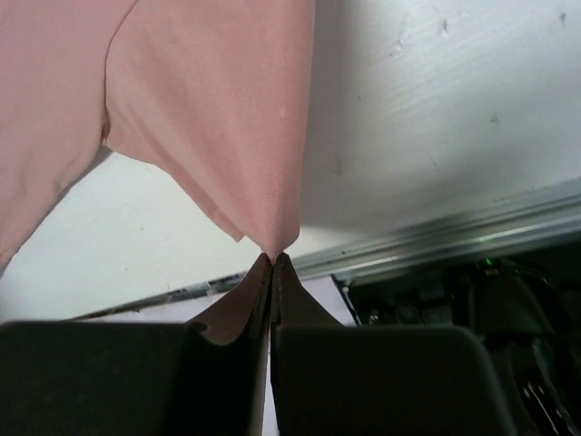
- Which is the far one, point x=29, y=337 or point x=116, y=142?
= point x=116, y=142
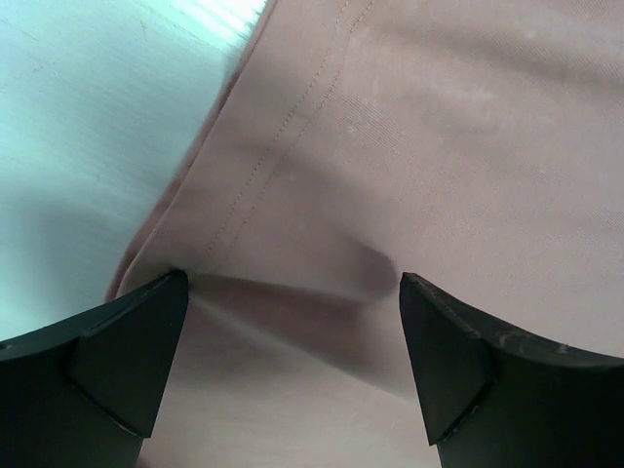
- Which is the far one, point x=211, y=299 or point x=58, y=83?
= point x=211, y=299
